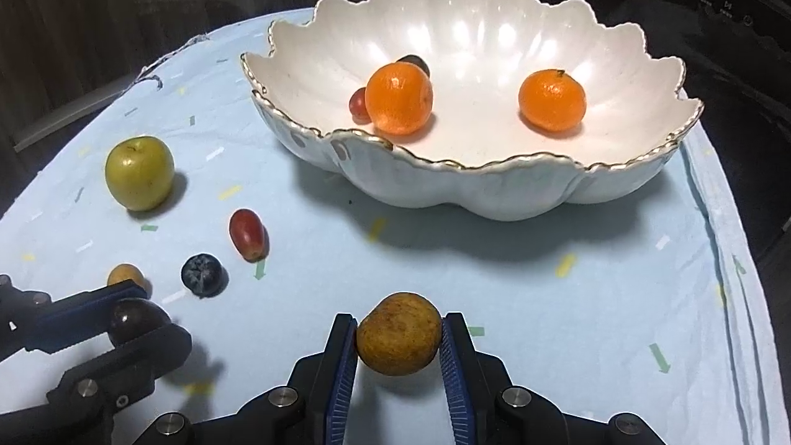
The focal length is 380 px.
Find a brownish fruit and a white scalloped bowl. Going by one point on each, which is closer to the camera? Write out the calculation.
Brownish fruit: pixel (397, 338), depth ≈ 10.5 cm
White scalloped bowl: pixel (639, 97), depth ≈ 21.1 cm
Compare the depths: 10.5 < 21.1
Closer: brownish fruit
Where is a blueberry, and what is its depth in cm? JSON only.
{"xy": [204, 274], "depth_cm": 16.3}
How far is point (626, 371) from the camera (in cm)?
13.1
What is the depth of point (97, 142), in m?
0.267
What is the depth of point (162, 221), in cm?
20.3
